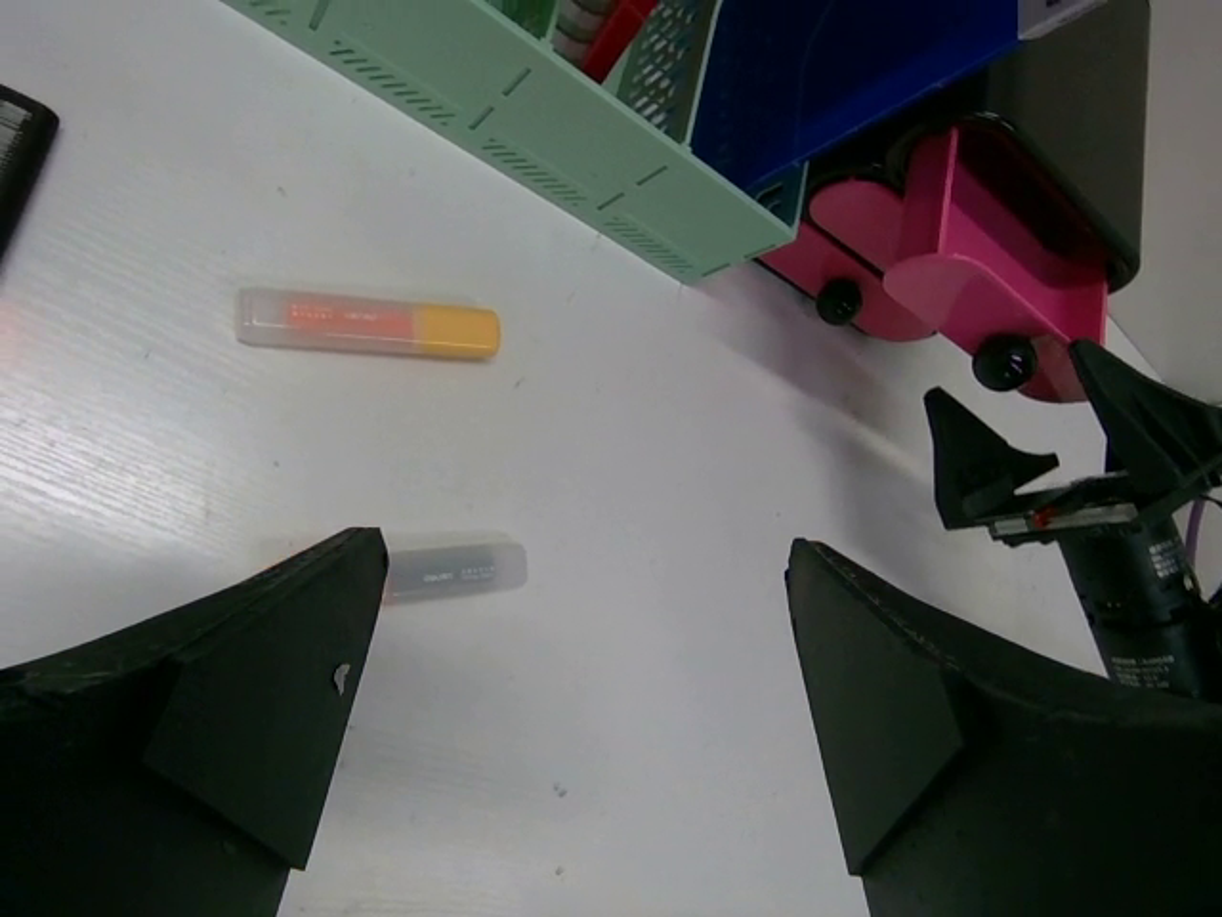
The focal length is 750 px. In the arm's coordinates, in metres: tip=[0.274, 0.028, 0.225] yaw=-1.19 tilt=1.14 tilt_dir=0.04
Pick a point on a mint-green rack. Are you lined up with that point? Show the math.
Mint-green rack: pixel (472, 67)
Spot straight below the gripper: (304, 560)
Offset right in the image ≈ 0.042 m
Offset up in the image ≈ 0.215 m
Image right, in the arm's axes = (cos(yaw), sin(yaw)) = (cos(-1.19), sin(-1.19)) = (0.372, -0.928)
Image up, in the arm's axes = (-sin(yaw), cos(yaw)) = (0.928, 0.372)
Move = offset right × image right + offset up × image up = 0.042 × (0.372, -0.928) + 0.215 × (0.928, 0.372) = (0.215, 0.041) m
New position = tip + move = (0.274, 0.028) + (0.215, 0.041) = (0.489, 0.069) m
Length of the move = √(0.215² + 0.041²) = 0.219 m
Lined up (within 0.02 m)? 0.219 ≥ 0.02, so no
